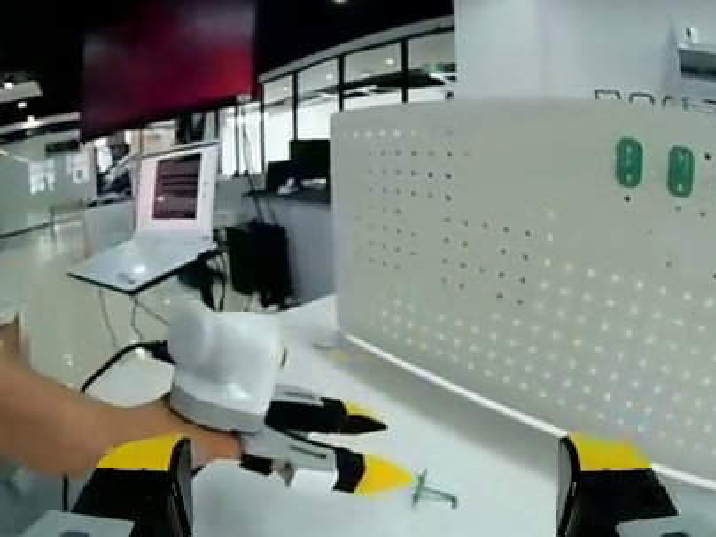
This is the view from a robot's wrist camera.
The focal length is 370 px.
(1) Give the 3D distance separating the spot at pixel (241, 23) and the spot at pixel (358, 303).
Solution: 56.5 centimeters
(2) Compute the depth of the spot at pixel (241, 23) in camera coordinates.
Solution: 57.6 centimeters
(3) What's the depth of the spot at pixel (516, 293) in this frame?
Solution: 38.6 centimeters
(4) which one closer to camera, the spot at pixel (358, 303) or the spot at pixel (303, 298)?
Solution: the spot at pixel (358, 303)
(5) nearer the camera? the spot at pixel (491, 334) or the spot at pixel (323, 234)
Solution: the spot at pixel (491, 334)
